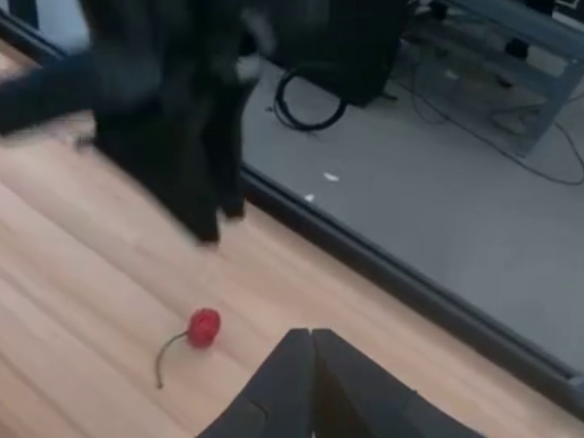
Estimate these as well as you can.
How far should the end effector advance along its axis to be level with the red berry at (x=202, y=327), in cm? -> 19.2
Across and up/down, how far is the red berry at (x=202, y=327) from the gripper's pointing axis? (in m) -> 0.052 left / 0.100 down
